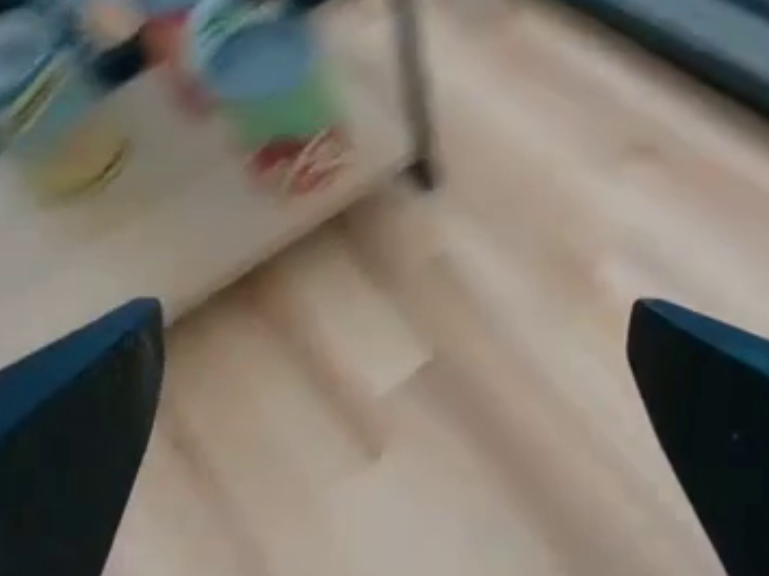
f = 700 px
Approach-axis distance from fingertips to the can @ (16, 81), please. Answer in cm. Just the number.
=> 29.0
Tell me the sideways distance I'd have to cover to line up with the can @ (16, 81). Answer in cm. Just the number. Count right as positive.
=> -19.0
